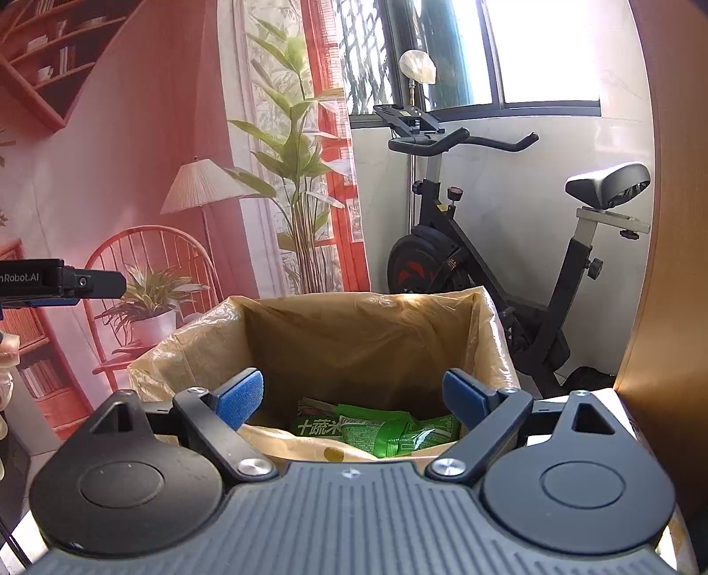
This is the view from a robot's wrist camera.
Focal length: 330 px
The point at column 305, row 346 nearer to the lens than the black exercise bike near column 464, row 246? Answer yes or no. Yes.
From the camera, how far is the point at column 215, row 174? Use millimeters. ~786 mm.
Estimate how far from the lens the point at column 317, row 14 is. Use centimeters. ~76.7 cm.
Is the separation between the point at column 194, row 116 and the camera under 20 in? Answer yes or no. No.
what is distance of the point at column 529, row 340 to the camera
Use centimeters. ~90.4 cm.
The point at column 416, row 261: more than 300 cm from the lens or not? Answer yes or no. No.
